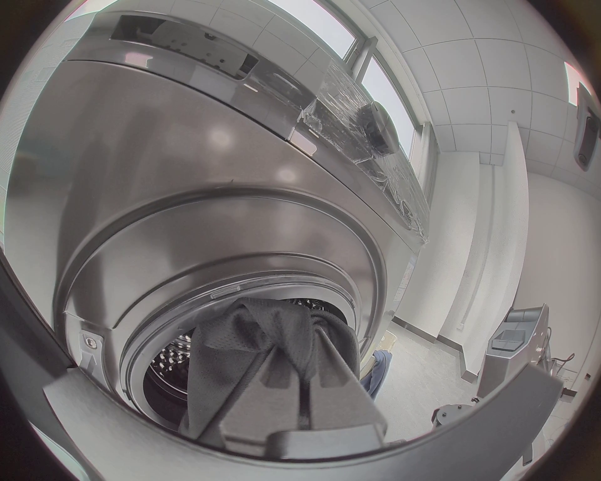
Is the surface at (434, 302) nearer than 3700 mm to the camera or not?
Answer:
Yes
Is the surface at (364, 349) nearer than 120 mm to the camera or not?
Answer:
No
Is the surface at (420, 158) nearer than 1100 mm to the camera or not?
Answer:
No
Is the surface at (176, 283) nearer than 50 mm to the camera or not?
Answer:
No
